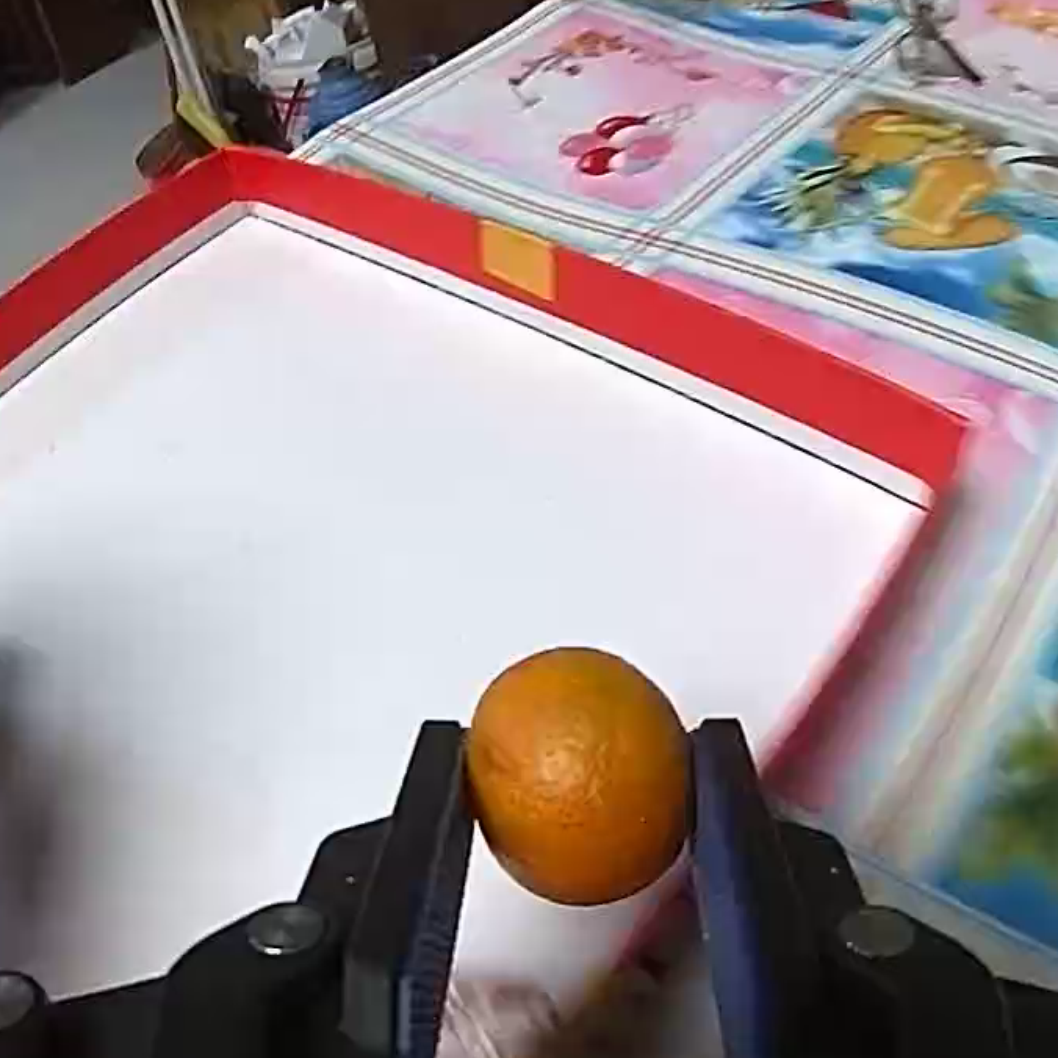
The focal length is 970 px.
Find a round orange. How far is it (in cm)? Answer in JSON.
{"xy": [579, 752], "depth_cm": 10.1}
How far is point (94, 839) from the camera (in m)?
0.159
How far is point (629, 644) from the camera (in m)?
0.177
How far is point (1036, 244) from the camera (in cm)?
25.3
